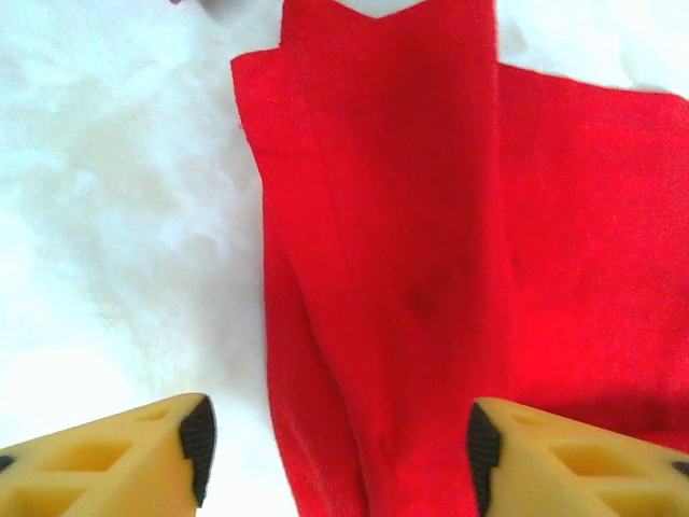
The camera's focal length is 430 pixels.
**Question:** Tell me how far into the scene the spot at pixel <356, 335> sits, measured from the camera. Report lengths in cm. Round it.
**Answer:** Its depth is about 13 centimetres.

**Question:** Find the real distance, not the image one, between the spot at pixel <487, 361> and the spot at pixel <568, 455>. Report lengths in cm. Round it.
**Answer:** Somewhere around 6 centimetres.

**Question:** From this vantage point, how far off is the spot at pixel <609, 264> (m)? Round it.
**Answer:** It's 0.16 metres away.

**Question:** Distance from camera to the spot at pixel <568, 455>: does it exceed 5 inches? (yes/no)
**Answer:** No

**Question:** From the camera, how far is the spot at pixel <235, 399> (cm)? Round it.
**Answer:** I'd estimate 13 centimetres.

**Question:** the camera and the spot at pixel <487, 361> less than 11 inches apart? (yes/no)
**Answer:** Yes

